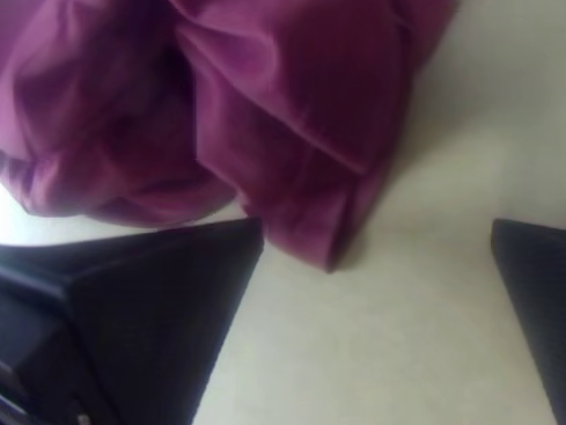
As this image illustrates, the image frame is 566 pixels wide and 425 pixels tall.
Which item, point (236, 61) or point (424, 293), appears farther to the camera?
point (424, 293)

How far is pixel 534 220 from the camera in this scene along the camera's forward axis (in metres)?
0.111

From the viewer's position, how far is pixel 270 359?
14.0cm

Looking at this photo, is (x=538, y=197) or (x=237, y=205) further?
(x=237, y=205)

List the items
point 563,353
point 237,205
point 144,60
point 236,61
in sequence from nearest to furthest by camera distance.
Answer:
point 563,353, point 236,61, point 144,60, point 237,205

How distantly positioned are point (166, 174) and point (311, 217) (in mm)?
54

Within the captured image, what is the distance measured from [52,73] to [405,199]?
13.2cm

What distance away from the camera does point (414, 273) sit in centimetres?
12.5

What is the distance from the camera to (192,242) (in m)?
0.087

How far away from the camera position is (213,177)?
0.142 meters

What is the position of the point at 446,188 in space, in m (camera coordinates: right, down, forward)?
(0.055, -0.007, 0.127)

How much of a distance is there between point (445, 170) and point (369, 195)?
0.028m

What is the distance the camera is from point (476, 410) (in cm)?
10.6

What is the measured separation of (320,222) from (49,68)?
0.110 meters

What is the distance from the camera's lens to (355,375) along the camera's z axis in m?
0.126

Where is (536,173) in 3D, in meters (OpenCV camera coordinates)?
(0.084, -0.010, 0.114)

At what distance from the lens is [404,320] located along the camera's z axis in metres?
0.123

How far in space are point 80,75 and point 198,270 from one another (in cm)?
8.0

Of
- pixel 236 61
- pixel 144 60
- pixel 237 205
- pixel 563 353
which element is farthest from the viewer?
pixel 237 205

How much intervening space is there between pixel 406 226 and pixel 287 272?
0.150 feet

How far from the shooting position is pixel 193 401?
3.49 inches

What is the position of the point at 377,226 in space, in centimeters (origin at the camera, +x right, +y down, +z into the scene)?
(3.2, 0.5, 13.4)
